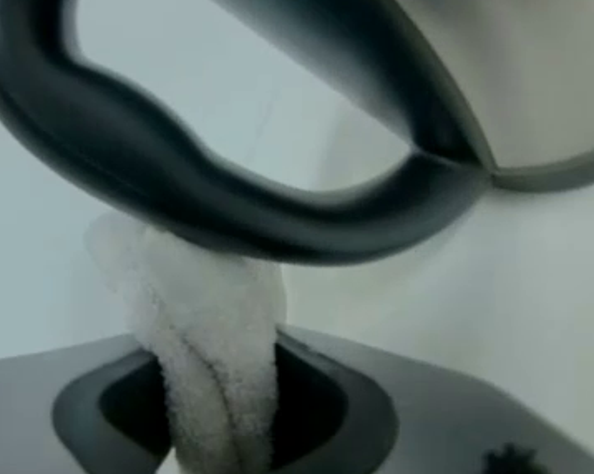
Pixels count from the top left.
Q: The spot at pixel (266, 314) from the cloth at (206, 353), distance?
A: 2.2 cm
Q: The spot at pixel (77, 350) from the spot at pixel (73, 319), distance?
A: 48.2 cm
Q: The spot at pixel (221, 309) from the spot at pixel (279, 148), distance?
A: 30.3 cm
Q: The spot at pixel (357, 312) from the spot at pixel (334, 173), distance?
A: 12.0 cm
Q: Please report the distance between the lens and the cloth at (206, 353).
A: 7.2 cm
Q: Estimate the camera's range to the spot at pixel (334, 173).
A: 22.5 cm
